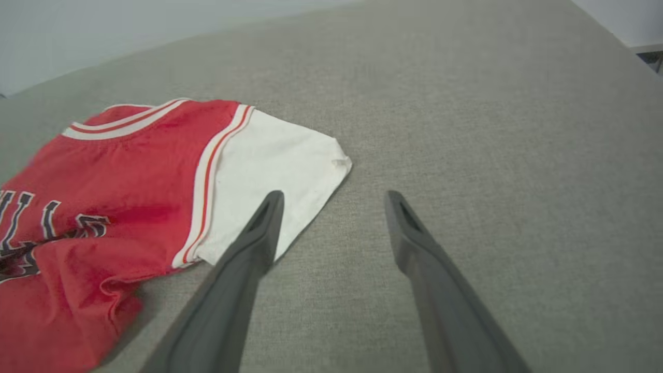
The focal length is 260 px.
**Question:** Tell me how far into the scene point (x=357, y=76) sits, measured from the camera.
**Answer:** 0.263 metres

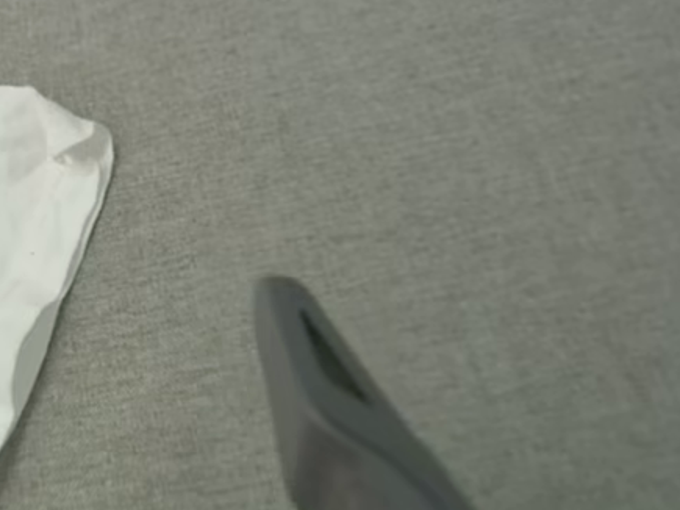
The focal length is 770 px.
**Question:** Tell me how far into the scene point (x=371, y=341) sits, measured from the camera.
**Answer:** 0.193 metres

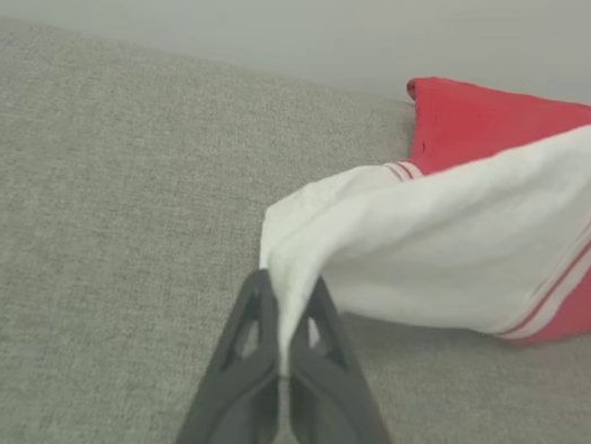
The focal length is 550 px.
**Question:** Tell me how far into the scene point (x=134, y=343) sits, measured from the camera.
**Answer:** 0.161 metres

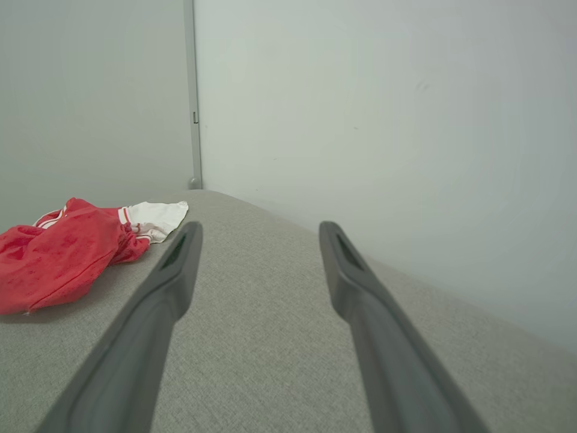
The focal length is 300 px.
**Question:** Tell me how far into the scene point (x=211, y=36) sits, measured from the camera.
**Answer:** 0.804 metres

